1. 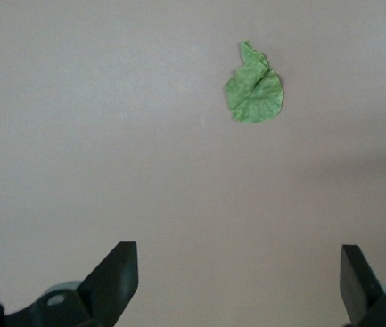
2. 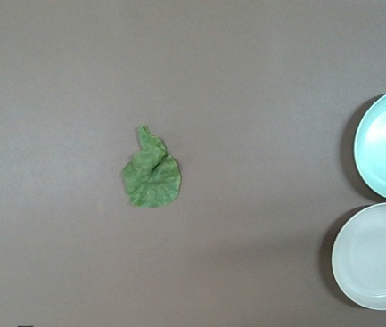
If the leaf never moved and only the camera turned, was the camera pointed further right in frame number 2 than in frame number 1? yes
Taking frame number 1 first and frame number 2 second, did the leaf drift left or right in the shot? left
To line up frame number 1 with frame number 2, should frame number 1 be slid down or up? down
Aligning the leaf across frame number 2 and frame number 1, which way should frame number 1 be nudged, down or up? down
